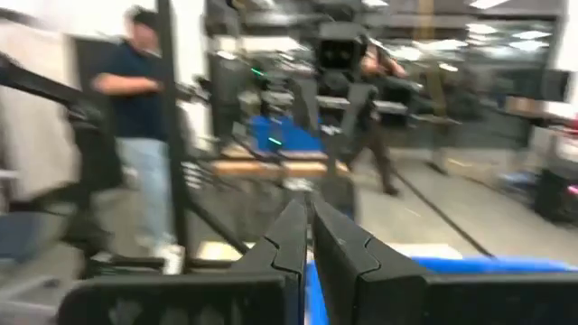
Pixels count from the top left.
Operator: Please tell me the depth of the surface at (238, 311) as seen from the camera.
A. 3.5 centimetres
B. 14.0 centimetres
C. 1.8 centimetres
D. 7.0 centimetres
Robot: A
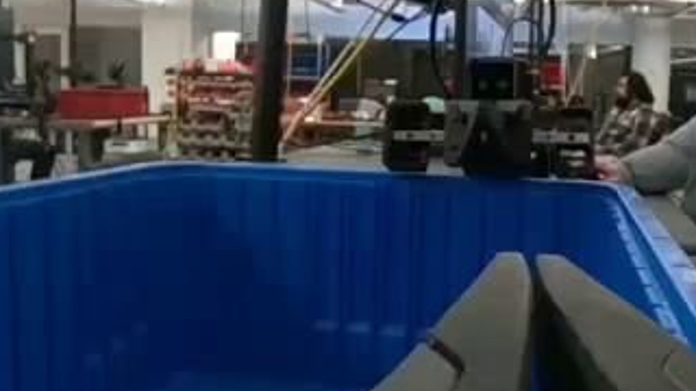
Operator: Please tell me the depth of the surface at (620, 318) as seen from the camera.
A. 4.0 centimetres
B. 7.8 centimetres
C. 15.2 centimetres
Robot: B
